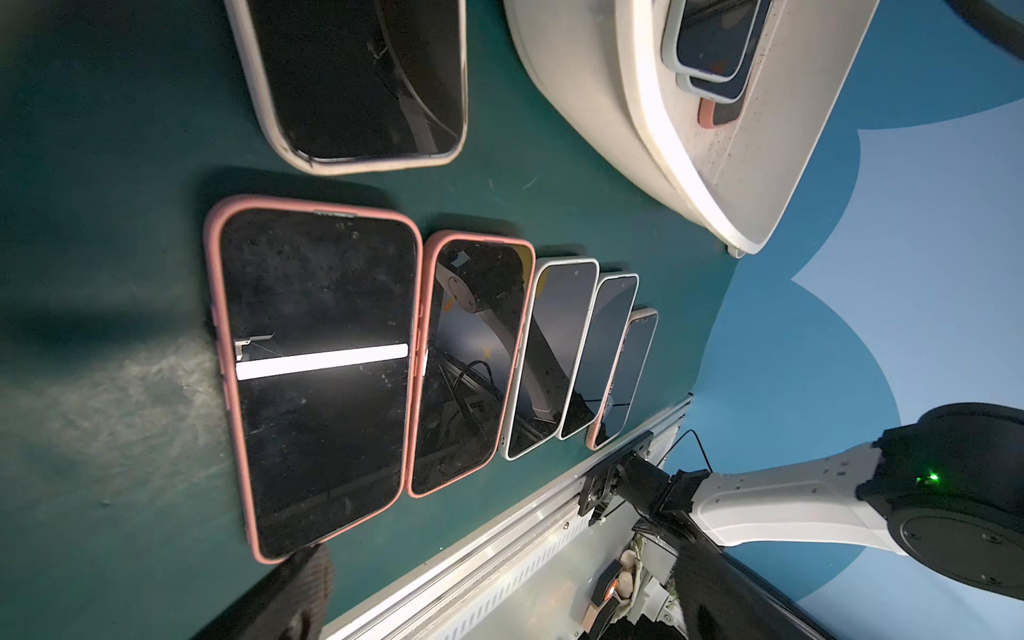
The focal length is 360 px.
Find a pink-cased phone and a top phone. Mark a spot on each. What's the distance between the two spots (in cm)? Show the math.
Pink-cased phone: pixel (232, 205), depth: about 10.8 cm
Top phone: pixel (353, 68), depth: about 11.5 cm
Offset across the image: about 5.5 cm
Depth offset = 11.5 - 10.8 = 0.7 cm
Straight-line distance = sqrt(offset across the image^2 + depth offset^2) = sqrt(5.5^2 + 0.7^2) = 5.5 cm
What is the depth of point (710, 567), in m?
0.084
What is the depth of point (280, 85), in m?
0.104
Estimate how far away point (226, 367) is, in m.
0.123
